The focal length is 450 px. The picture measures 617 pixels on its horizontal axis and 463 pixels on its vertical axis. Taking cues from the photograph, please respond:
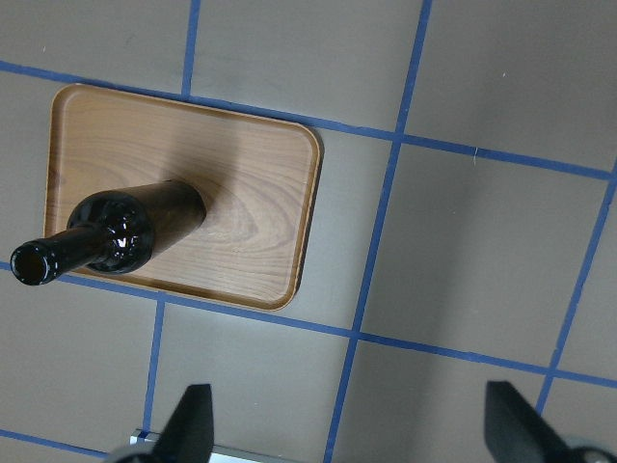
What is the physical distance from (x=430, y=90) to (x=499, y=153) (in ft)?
0.341

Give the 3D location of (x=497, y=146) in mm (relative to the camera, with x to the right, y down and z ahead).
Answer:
(203, -93, 489)

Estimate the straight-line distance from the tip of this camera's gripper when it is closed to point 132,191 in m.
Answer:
0.303

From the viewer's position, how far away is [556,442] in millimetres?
112

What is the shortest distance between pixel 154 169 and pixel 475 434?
1.676 feet

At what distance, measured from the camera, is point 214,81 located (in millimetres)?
494

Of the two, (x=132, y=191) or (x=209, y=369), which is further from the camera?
(x=209, y=369)

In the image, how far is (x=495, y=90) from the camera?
0.478 m

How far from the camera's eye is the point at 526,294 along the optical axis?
20.50 inches

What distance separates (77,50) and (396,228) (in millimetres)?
411

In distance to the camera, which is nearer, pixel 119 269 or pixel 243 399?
pixel 119 269

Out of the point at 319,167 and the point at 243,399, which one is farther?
the point at 243,399

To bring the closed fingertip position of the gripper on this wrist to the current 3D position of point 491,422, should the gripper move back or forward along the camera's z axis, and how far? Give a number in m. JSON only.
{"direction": "back", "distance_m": 0.019}

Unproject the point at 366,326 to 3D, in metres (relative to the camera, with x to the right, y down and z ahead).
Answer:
(0.066, 0.116, 0.541)

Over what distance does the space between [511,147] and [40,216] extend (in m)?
0.554

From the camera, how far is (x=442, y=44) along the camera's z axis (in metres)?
0.472

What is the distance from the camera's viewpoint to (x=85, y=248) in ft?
1.028

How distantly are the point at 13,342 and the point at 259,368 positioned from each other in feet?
1.058

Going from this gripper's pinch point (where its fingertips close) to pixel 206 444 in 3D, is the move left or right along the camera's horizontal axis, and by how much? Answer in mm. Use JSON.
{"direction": "left", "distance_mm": 45}

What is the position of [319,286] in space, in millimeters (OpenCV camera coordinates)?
(8, 68, 535)

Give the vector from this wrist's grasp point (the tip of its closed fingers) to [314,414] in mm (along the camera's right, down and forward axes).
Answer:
(-9, 176, 409)

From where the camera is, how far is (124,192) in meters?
0.383

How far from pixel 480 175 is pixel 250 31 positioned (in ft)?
0.976

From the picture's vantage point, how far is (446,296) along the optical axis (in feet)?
1.730

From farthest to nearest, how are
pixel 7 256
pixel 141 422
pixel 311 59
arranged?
pixel 141 422 > pixel 7 256 > pixel 311 59

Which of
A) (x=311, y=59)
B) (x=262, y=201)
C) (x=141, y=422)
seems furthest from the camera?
(x=141, y=422)

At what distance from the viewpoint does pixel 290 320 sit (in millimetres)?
546
